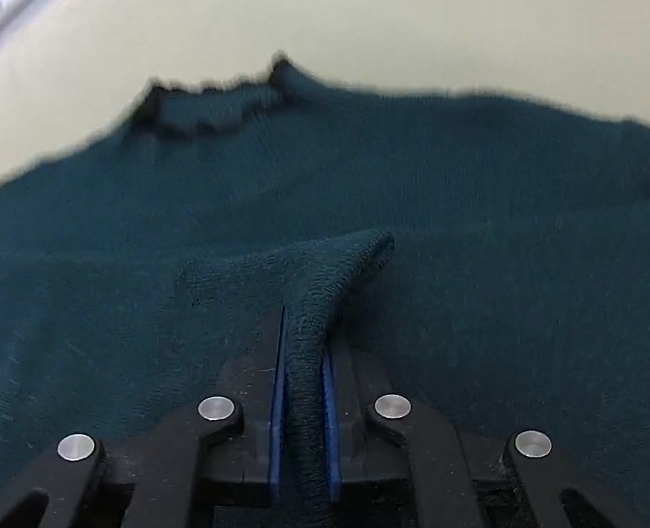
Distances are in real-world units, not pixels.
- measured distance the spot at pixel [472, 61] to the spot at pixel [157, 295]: 0.18 m
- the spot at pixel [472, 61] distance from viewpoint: 0.20 m
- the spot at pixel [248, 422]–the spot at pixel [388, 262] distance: 0.08 m
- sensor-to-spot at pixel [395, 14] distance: 0.24 m
